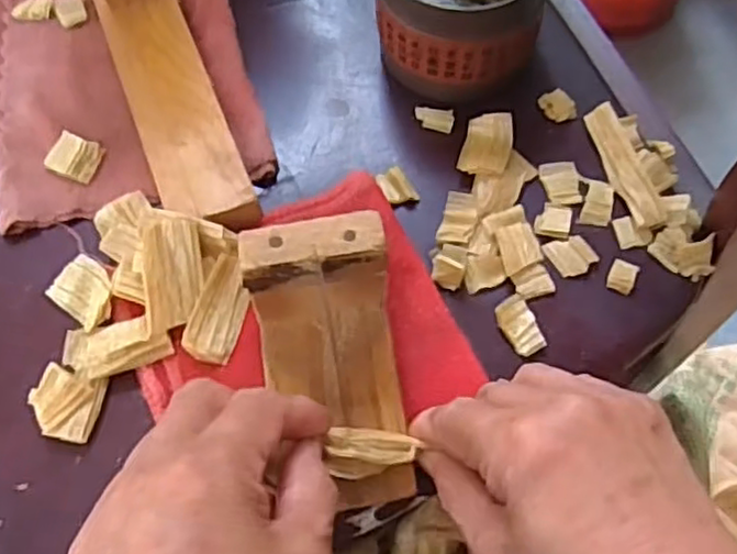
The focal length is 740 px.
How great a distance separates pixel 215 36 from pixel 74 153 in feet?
0.359

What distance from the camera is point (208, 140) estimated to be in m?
0.402

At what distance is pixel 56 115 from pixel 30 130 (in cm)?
1.6

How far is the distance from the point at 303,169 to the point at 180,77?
87 millimetres

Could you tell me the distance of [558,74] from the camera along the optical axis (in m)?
0.445

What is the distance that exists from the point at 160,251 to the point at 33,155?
112 mm

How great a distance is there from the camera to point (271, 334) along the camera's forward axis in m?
0.354

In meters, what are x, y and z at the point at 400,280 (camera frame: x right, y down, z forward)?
(0.017, 0.001, 0.375)

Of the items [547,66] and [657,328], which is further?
[547,66]

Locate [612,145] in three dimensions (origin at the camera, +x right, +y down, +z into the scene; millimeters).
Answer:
(138, -75, 407)

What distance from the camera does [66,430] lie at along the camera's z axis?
359 mm

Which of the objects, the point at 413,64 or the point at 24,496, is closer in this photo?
the point at 24,496

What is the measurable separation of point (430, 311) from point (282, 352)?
7.5 cm

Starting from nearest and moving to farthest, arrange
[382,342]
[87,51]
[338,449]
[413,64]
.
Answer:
[338,449], [382,342], [413,64], [87,51]

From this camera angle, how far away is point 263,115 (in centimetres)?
43.2

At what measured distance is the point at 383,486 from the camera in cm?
33.1

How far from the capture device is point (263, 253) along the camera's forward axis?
305mm

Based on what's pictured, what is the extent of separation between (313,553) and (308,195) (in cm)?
20.9

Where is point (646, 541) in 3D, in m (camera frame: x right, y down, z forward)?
(0.092, 0.087, 0.245)

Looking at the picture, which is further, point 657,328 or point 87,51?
point 87,51

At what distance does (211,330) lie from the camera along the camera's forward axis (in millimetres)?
369

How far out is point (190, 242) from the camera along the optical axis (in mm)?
372

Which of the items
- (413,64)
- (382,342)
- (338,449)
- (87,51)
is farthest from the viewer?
(87,51)
